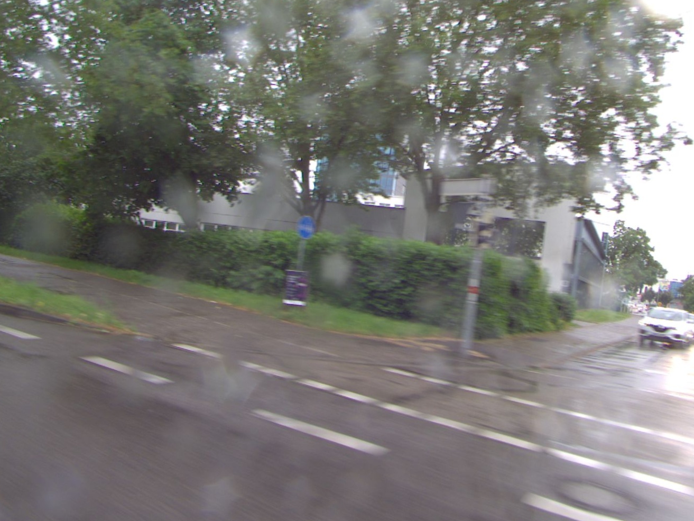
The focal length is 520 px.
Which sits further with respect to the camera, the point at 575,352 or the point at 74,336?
the point at 575,352

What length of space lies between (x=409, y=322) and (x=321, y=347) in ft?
17.4

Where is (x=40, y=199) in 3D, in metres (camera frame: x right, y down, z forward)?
(-19.82, -3.79, 36.15)

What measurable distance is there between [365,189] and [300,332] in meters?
17.5

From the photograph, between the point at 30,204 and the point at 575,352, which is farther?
the point at 30,204

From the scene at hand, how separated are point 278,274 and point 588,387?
1131cm

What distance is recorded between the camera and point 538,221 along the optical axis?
33.3 meters

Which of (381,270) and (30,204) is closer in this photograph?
(381,270)

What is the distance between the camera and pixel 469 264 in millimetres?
14053

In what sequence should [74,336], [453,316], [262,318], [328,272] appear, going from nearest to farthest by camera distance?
[74,336]
[262,318]
[453,316]
[328,272]

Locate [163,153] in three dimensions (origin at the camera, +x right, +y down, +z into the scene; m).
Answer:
(-7.06, -3.96, 21.07)

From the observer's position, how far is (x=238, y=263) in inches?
788

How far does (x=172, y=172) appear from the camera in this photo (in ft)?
76.8

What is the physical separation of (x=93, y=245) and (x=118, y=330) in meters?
20.0

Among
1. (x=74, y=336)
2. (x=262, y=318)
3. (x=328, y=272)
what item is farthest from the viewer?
(x=328, y=272)

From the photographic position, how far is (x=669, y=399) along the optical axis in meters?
8.62

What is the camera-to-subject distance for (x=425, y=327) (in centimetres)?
1361

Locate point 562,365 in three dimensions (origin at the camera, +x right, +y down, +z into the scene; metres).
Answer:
(5.09, 2.39, 11.87)

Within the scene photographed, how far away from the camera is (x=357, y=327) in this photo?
12.8 m

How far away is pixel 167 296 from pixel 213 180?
15.4 m

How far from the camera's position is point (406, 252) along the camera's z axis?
1521cm

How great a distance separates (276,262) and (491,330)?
7.61 m

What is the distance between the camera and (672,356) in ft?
54.3
